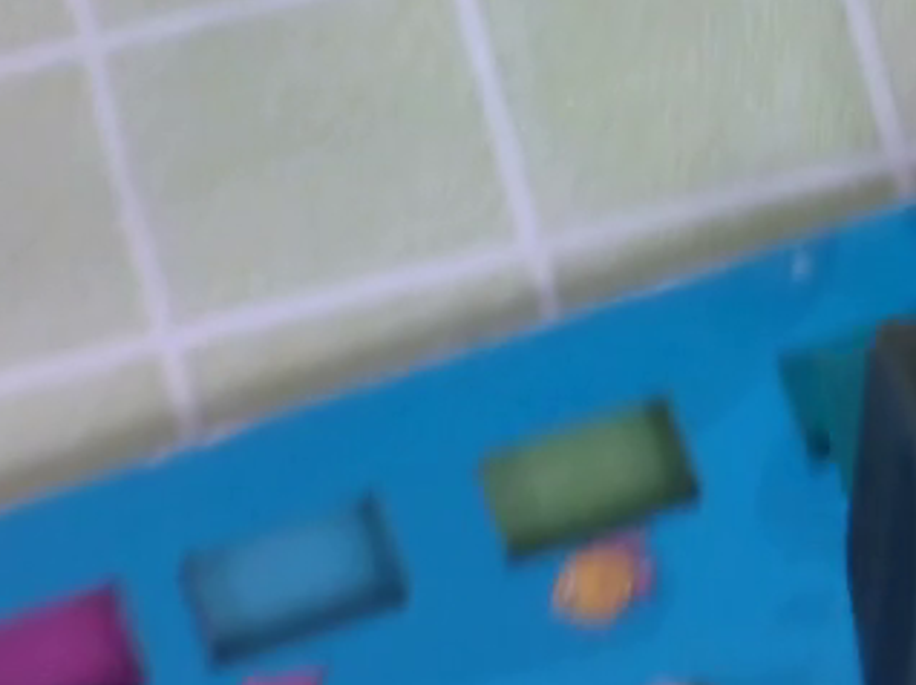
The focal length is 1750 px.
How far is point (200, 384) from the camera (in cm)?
22.2
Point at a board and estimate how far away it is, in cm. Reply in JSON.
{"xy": [447, 562], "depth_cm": 21.5}
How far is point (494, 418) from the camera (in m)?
0.216
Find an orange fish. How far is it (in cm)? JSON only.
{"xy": [609, 574], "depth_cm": 21.5}
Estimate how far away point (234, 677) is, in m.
0.215
